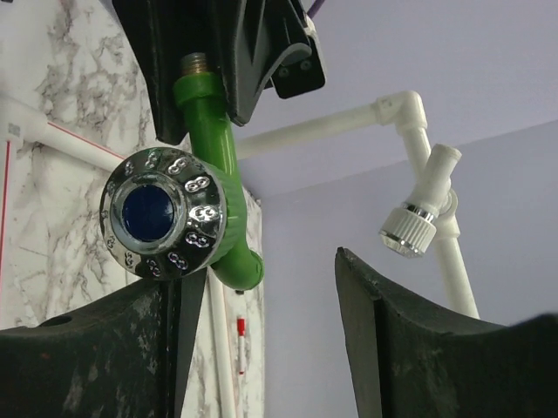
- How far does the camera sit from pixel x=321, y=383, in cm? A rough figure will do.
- 73 centimetres
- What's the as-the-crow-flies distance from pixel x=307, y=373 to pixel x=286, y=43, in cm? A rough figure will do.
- 72 centimetres
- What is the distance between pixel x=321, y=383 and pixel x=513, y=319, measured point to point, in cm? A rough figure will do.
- 41 centimetres
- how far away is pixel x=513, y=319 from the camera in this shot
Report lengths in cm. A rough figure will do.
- 66 centimetres
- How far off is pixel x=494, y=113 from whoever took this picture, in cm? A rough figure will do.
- 80 centimetres
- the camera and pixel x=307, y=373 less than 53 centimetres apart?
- No
